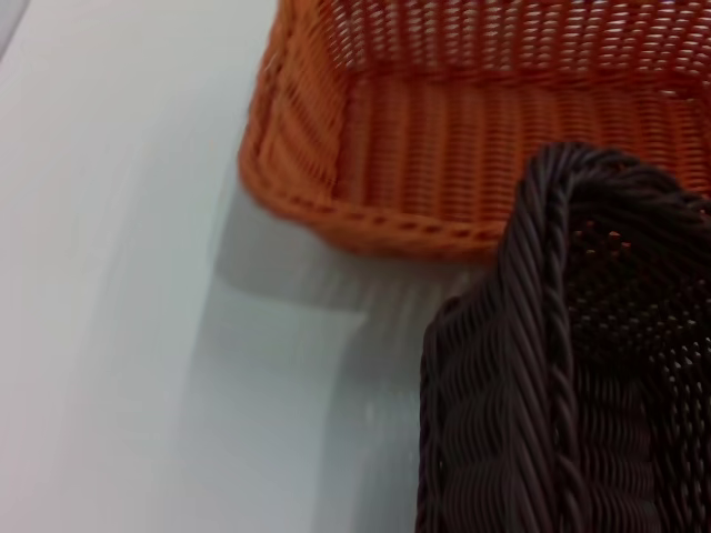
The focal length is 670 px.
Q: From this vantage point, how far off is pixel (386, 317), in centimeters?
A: ~37.3 centimeters
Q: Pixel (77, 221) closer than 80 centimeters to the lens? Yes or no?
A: yes
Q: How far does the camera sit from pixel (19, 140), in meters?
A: ~0.453 meters
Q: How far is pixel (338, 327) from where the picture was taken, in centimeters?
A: ~37.5 centimeters
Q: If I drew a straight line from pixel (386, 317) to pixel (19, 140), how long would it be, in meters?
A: ~0.275 meters
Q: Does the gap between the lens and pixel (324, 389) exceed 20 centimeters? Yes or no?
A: yes
